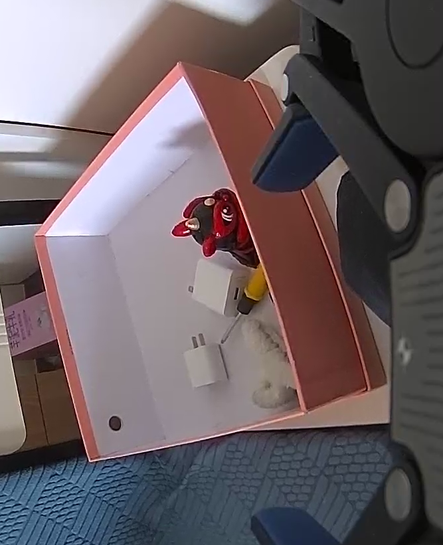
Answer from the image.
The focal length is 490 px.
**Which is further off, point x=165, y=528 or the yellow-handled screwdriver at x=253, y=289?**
point x=165, y=528

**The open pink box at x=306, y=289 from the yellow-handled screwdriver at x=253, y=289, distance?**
around 12.4 cm

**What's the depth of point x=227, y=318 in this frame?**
around 52.3 cm

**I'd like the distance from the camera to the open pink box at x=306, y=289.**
around 35.4 cm

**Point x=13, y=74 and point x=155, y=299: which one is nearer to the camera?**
point x=13, y=74

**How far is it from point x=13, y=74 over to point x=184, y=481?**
around 54.8 cm

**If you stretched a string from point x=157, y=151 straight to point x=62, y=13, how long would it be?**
around 18.5 cm

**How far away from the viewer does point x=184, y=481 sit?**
around 58.5 cm

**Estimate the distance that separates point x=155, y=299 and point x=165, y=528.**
around 30.9 cm

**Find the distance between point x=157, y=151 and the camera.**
around 51.0 cm

